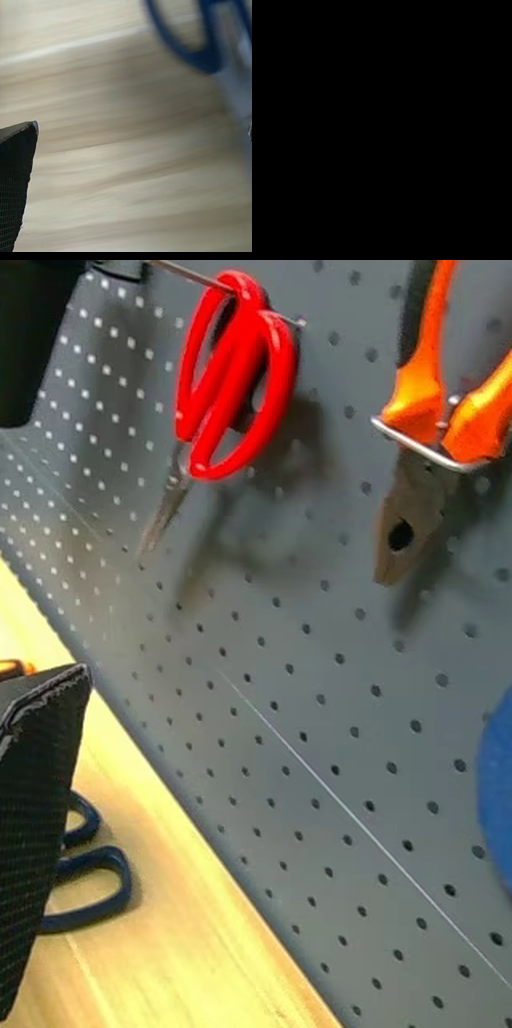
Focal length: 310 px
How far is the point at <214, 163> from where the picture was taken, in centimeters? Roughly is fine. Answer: 16
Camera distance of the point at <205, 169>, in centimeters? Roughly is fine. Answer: 16
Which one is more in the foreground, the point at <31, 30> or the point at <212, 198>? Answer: point at <212, 198>
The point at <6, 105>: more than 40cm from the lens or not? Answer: No
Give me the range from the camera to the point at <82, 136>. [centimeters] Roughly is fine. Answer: 18
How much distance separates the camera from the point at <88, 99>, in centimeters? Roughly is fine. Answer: 18
